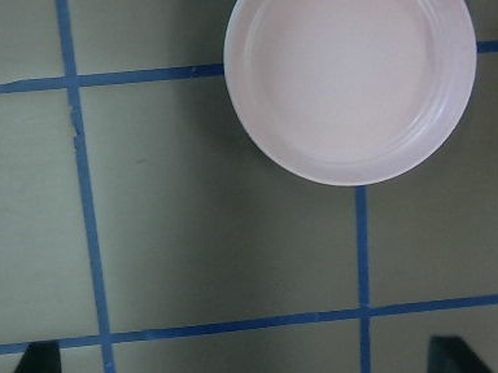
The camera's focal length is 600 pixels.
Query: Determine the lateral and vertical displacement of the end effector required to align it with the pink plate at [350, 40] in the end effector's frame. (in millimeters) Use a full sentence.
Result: The in-plane displacement from the gripper axis to the pink plate at [350, 40] amounts to 116 mm right and 99 mm up.
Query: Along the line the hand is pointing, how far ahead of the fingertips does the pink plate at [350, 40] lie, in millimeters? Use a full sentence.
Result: The approach-axis offset between the TCP and the pink plate at [350, 40] is 358 mm.
